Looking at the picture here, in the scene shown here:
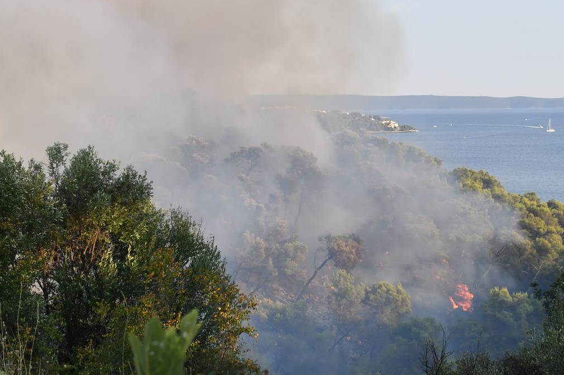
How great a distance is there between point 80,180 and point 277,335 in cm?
2512

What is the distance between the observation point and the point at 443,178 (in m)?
59.2

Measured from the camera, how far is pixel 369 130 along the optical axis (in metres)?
78.2

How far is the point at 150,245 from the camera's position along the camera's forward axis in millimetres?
13153

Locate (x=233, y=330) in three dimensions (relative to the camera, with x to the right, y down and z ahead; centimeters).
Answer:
(-93, 270, 1234)

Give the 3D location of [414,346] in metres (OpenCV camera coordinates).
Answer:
(6.48, 7.77, 31.91)

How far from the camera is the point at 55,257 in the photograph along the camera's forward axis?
1288 cm

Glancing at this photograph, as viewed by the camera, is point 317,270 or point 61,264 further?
point 317,270

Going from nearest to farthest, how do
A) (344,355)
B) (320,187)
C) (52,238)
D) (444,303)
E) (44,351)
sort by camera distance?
(44,351) → (52,238) → (344,355) → (444,303) → (320,187)

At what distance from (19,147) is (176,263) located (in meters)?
42.1

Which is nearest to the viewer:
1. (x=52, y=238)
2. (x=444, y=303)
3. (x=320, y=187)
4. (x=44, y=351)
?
(x=44, y=351)

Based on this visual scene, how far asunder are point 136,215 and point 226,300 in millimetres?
2753

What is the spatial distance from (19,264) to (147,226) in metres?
3.31

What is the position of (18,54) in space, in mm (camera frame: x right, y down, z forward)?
(-22338, -11285, 53518)

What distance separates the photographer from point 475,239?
48.1 metres

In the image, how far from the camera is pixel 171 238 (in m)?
14.6

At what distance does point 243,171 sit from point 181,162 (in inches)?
222

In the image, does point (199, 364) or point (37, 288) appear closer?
point (199, 364)

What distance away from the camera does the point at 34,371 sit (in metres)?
8.59

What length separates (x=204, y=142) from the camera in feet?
195

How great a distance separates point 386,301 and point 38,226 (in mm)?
30972

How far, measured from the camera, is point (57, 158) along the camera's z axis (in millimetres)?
13589
